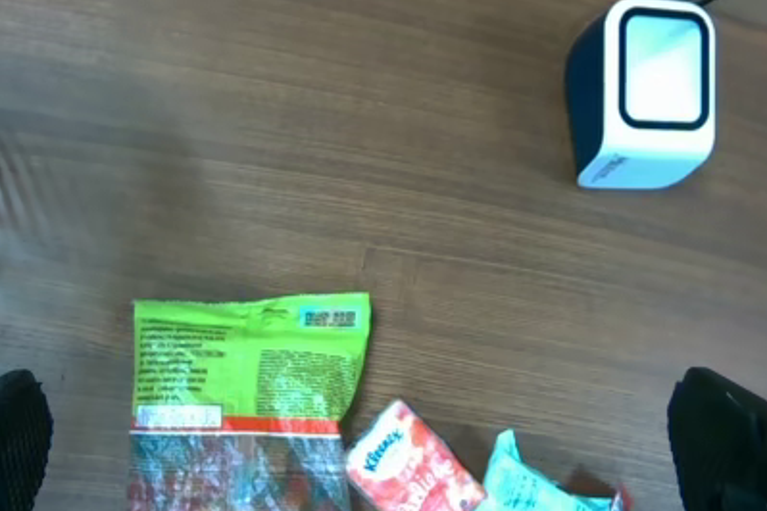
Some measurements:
[request] If this picture were rotated 90 degrees clockwise, which of the white barcode scanner or the red packet at (410, 477) would be further left?
[reply] The red packet.
[request] Reading the image from its top edge downward, does the white barcode scanner come after the red packet at (410, 477)?
[reply] No.
[request] To come at the white barcode scanner from its side facing away from the gripper, should you approach it from its left or right, in the camera's view?
[reply] Right.
[request] Split the photo with one vertical cut so the red packet at (410, 477) and the white barcode scanner land in different parts: is the white barcode scanner in the left or right part?
[reply] Right.
